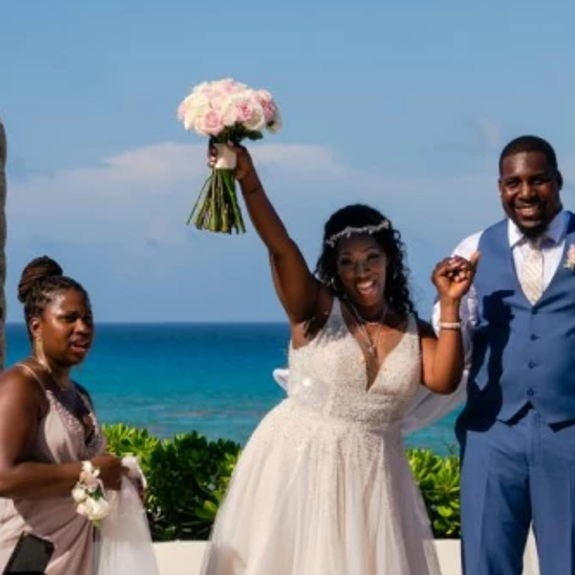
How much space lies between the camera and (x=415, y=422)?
5870 millimetres

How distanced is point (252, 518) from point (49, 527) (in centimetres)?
74

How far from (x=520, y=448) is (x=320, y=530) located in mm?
704

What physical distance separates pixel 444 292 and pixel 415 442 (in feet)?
128

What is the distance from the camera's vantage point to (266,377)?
228 feet

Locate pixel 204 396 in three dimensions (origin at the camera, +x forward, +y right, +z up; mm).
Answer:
(64500, -3036, -3988)

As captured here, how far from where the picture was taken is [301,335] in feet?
18.8

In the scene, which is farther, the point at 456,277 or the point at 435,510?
the point at 435,510

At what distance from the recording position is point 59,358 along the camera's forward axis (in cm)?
530

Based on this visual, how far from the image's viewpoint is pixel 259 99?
214 inches

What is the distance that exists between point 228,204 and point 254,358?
238 feet

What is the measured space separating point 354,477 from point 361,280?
634 millimetres

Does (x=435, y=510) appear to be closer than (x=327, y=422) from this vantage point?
No

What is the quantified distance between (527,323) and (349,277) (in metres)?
0.60

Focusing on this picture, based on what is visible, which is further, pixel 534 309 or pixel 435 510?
pixel 435 510

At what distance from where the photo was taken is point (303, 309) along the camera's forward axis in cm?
567

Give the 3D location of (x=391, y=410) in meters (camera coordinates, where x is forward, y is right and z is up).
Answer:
(5.68, 0.34, -0.40)

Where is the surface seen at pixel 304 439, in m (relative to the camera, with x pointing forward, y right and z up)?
(5.66, 0.05, -0.49)

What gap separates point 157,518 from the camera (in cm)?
1033

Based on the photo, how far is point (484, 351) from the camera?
19.0 feet

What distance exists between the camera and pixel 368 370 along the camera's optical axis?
5678 millimetres
